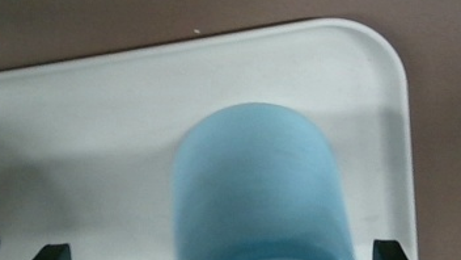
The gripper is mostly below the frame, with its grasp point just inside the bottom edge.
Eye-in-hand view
What's the approach-axis offset to the cream tray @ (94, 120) from the fingertips? Round it.
6cm

What horizontal-and-vertical displacement aligns the gripper with the cream tray? Round it.
left by 6cm and up by 3cm

Depth to the cup, please. Round it.
14cm

